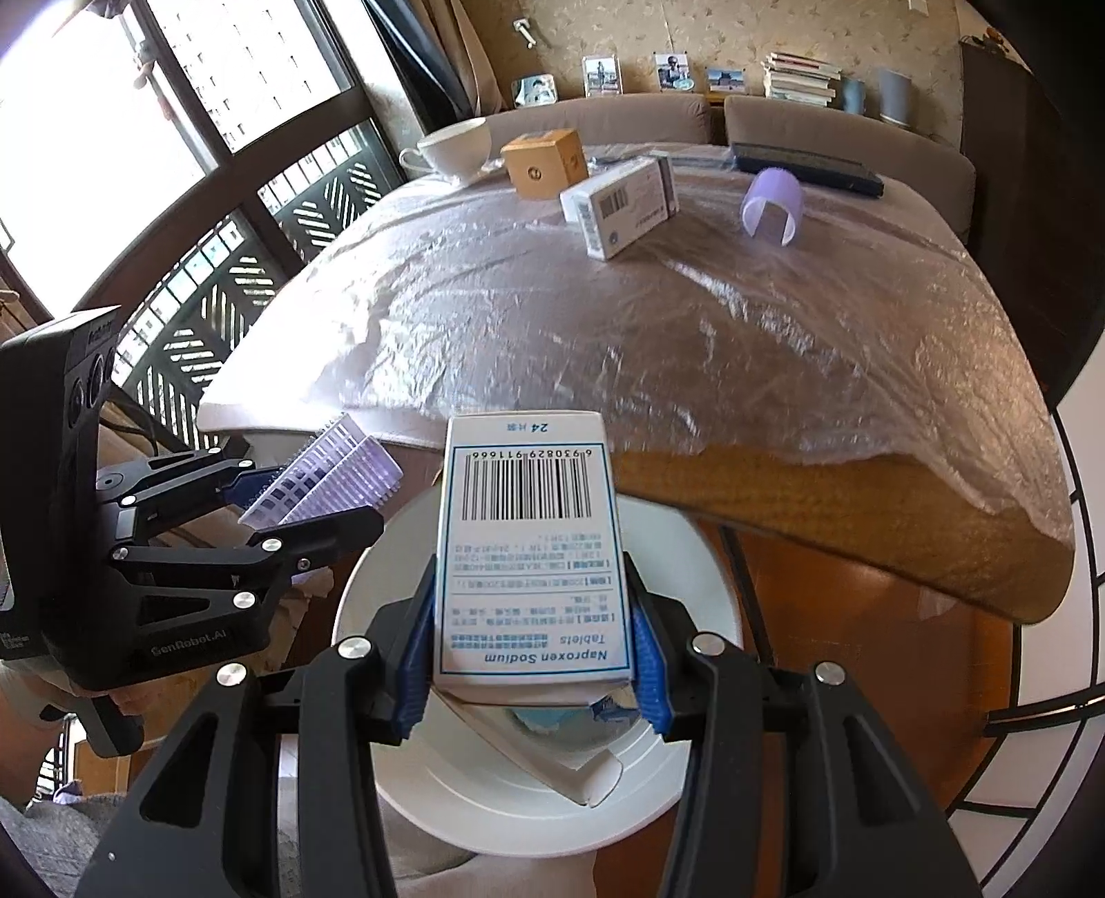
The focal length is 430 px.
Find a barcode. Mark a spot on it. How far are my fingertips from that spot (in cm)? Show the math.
Where the fingertips would meet: at (538, 581), depth: about 12.9 cm
Barcode: at (501, 488), depth: about 10.9 cm
Ahead = object depth - fingertip depth = 10.9 - 12.9 = -2.0 cm
Right of the fingertips: about -1.0 cm
Down from the fingertips: about -3.1 cm
Total distance = sqrt(ahead^2 + right^2 + down^2) = sqrt((-2.0)^2 + (-1.0)^2 + (-3.1)^2) = 3.8 cm
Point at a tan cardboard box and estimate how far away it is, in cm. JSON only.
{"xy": [546, 163], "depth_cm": 29.9}
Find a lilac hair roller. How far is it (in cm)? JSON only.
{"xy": [777, 188], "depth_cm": 20.7}
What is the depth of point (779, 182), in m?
0.212
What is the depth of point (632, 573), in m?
0.098
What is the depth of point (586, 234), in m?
0.247
